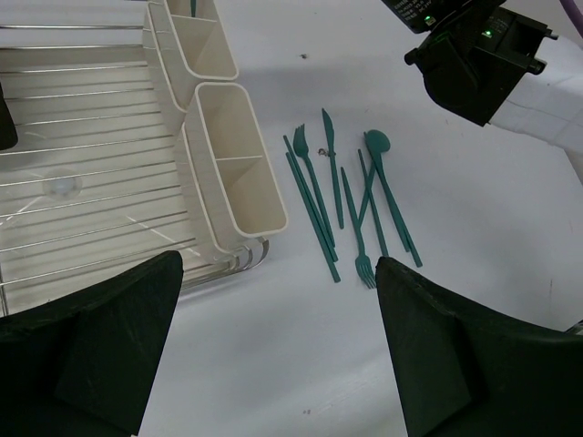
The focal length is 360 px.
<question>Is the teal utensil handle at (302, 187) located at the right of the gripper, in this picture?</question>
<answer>Yes</answer>
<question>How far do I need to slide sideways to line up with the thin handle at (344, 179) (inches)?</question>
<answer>3.2 in right</answer>
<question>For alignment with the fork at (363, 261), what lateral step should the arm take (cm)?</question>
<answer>10.2 cm right</answer>
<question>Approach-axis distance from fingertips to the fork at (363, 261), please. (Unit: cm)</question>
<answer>18.6 cm</answer>
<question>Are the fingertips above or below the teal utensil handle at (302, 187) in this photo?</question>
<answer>Below</answer>
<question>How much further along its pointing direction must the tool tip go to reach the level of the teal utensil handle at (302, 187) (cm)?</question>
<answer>26.5 cm</answer>
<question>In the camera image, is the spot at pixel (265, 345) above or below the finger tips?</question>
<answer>Below</answer>
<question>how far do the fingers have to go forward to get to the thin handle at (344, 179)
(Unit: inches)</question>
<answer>11.5 in</answer>
